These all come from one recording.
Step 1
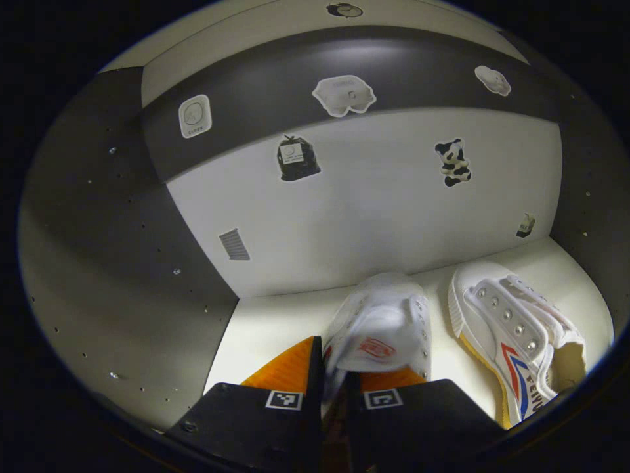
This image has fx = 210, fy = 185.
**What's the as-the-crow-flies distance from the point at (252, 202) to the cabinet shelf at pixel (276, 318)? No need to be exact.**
15cm

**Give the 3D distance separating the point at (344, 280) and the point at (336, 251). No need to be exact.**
5cm

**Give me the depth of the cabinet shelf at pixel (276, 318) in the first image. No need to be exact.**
23cm

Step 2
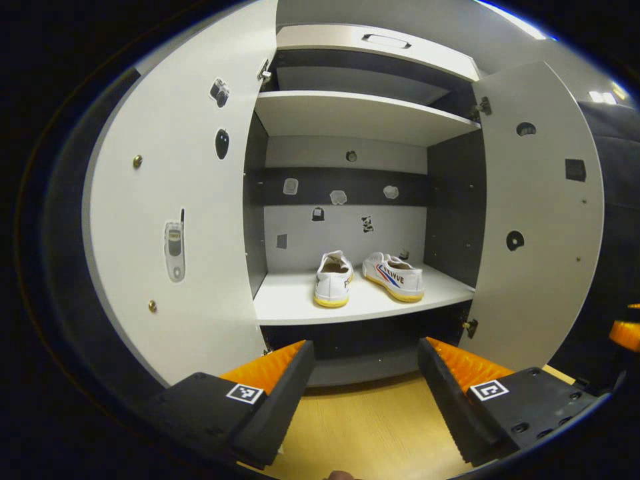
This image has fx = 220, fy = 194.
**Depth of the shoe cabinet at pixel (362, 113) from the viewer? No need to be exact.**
40cm

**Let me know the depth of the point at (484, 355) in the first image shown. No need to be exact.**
9cm

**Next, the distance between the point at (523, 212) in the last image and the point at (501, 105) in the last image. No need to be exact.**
28cm

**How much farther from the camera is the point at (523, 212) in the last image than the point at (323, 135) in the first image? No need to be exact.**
9cm

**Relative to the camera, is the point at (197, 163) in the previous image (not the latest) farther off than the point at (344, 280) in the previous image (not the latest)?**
No

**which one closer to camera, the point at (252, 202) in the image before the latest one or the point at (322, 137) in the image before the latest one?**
The point at (322, 137) in the image before the latest one

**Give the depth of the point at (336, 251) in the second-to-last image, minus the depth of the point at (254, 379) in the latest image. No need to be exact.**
13cm

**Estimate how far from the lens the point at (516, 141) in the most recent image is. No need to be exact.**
22cm

